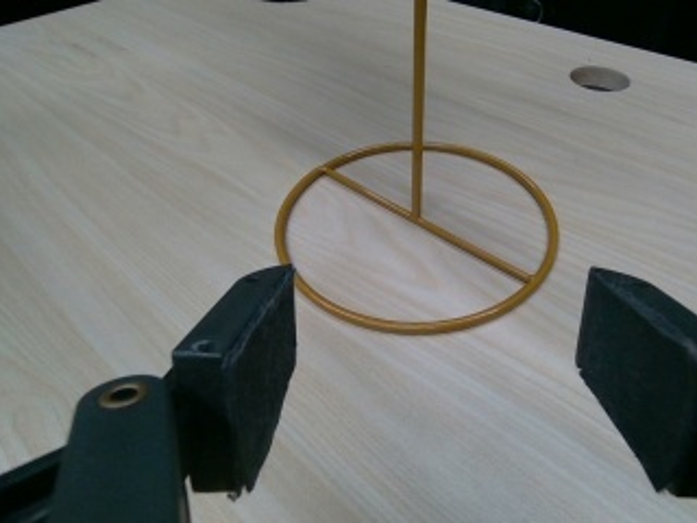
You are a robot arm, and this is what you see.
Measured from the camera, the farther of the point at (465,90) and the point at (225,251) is the point at (465,90).
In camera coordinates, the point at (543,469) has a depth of 17.3 cm.
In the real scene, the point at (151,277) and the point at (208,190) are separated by 7.6 cm, point to point.
